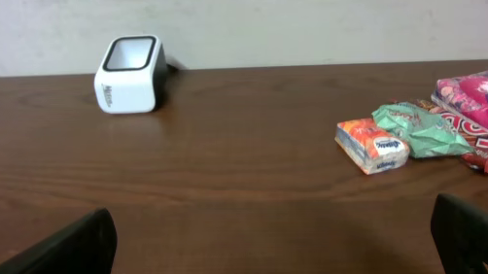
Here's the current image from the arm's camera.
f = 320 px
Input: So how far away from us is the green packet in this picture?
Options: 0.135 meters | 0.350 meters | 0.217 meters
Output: 0.350 meters
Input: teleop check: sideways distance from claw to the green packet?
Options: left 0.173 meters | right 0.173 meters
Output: right 0.173 meters
